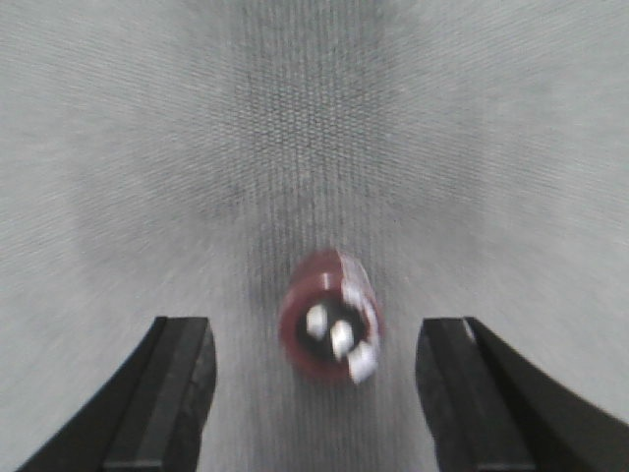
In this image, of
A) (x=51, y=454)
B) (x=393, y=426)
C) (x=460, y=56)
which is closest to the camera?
(x=51, y=454)

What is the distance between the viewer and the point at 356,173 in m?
0.176

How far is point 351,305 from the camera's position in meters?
0.143

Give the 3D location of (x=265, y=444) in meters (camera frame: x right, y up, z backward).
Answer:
(-0.019, -0.090, -0.197)

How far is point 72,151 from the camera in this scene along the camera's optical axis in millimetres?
174

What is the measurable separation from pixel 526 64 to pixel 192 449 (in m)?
0.156

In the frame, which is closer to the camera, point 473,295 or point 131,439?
point 131,439

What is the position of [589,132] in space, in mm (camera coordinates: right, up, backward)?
(96, 31, -171)

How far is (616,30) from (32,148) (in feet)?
0.675

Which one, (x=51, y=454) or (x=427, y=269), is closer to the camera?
(x=51, y=454)

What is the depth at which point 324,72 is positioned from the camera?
6.71 inches

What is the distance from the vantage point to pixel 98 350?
0.190 metres

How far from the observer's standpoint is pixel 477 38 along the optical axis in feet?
0.549

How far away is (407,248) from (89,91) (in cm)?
12.6

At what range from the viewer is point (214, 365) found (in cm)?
11.3

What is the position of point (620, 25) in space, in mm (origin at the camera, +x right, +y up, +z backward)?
(104, 66, -165)

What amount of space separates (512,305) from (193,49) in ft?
0.486

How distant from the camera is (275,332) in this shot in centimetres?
18.8

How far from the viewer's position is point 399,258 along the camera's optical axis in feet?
0.594

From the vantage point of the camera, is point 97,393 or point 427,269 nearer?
point 97,393

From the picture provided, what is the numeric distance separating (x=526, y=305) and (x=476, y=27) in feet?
0.334

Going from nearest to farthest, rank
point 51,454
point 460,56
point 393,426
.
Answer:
point 51,454
point 460,56
point 393,426

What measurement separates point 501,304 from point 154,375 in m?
0.136
